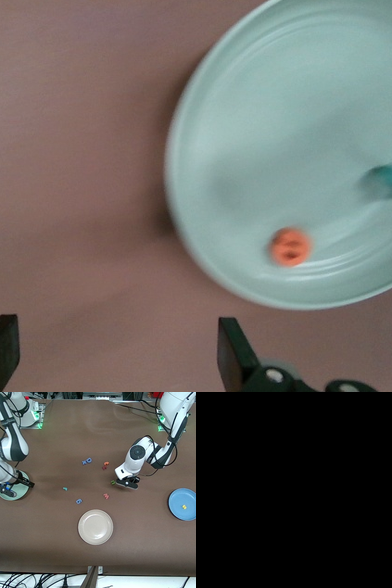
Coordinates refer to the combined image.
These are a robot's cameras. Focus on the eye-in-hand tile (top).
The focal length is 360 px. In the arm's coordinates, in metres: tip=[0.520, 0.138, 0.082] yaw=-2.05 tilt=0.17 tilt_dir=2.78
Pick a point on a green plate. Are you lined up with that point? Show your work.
Green plate: pixel (263, 83)
Spot straight below the gripper: (125, 246)
Offset right in the image ≈ 0.086 m
Offset up in the image ≈ 0.107 m
Image right, in the arm's axes = (cos(yaw), sin(yaw)) = (cos(-2.05), sin(-2.05)) = (-0.461, -0.887)
Image up, in the arm's axes = (-sin(yaw), cos(yaw)) = (0.887, -0.461)
Move = offset right × image right + offset up × image up = 0.086 × (-0.461, -0.887) + 0.107 × (0.887, -0.461) = (0.055, -0.126) m
Target = tip + move = (0.520, 0.138) + (0.055, -0.126) = (0.575, 0.012) m
Length of the move = √(0.055² + (-0.126)²) = 0.137 m
Lined up (within 0.02 m)? 0.137 ≥ 0.02, so no
